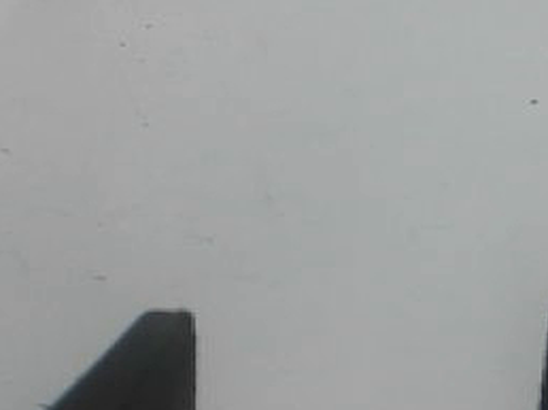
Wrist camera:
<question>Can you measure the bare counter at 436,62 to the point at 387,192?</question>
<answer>8 cm</answer>
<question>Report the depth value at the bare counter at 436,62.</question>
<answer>50 cm</answer>
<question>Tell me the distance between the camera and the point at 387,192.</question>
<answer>45 cm</answer>
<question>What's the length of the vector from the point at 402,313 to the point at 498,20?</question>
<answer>18 cm</answer>
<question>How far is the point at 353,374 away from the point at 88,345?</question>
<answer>10 cm</answer>
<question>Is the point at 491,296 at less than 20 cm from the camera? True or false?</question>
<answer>False</answer>
